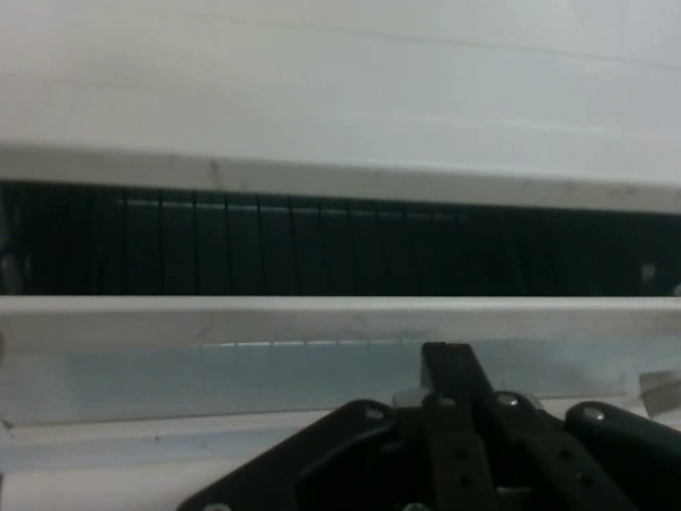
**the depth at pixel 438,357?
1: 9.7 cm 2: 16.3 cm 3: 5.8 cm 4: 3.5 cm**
2

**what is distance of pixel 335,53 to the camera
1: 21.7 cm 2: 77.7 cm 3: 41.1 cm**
1

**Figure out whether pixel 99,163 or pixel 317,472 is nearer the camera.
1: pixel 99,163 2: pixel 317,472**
2

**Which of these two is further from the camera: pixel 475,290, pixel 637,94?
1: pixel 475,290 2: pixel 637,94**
1

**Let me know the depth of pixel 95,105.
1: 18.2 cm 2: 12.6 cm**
1

